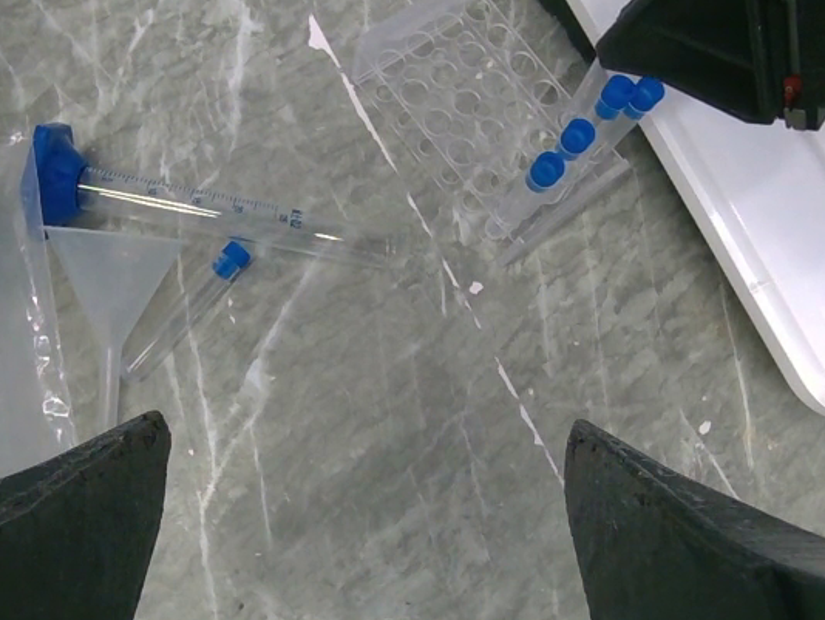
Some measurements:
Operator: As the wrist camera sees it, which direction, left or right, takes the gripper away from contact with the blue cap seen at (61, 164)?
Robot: right
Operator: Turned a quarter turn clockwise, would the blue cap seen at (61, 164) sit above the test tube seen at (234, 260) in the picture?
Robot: yes
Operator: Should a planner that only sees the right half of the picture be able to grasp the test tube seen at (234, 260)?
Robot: no
